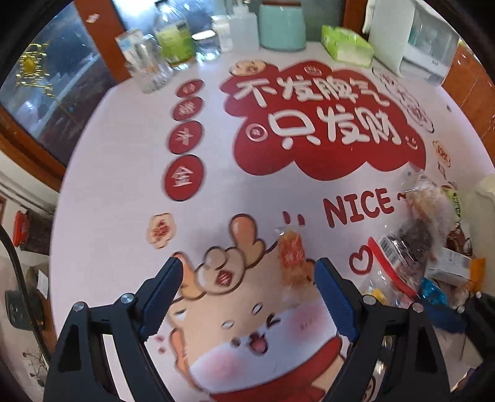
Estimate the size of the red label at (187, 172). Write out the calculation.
Real size ≈ 5.7 cm
Endpoints: (168, 196), (199, 159)
Apparent size = sqrt((199 - 168)^2 + (196 - 159)^2) = 48 px
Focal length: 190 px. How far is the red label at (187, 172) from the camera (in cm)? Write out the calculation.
Depth = focal length * real size / apparent size = 190 * 5.7 / 48 = 22.6 cm
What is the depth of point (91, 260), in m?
0.191
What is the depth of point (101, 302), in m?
0.169
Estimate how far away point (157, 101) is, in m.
0.288
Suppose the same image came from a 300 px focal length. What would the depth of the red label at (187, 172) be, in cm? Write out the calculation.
Depth = focal length * real size / apparent size = 300 * 5.7 / 48 = 35.6 cm
